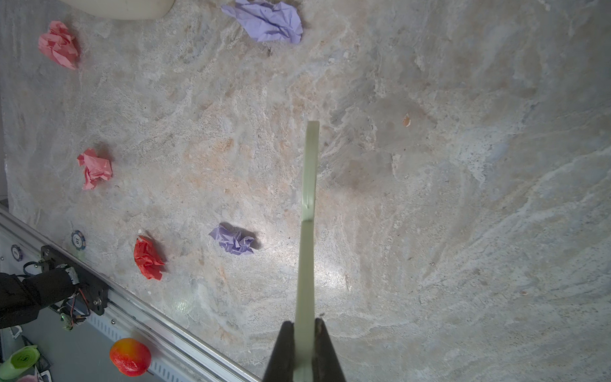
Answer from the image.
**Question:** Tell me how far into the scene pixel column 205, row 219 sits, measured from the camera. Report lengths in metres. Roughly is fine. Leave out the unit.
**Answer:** 0.34

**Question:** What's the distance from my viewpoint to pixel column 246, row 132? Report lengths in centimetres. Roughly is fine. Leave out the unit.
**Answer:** 30

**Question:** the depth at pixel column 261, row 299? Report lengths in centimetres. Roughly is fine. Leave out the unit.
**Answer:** 32

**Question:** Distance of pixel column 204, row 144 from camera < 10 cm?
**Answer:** no

